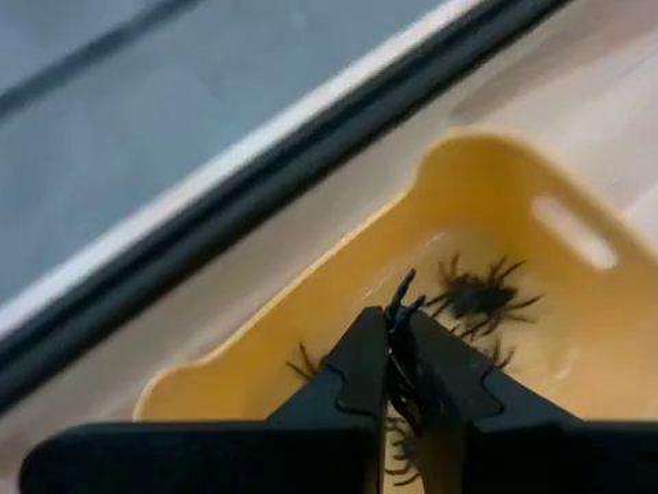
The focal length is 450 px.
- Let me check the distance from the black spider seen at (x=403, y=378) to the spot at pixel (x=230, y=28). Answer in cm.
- It's about 108.2 cm.
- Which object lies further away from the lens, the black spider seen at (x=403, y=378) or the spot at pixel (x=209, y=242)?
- I think the spot at pixel (x=209, y=242).
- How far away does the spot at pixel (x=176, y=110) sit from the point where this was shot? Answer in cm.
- Maybe 96.6 cm.
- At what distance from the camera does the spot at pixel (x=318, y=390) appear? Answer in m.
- 0.066 m from the camera.
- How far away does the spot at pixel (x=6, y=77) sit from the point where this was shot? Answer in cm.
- It's 104.3 cm away.
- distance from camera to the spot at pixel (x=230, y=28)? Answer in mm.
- About 1012 mm.
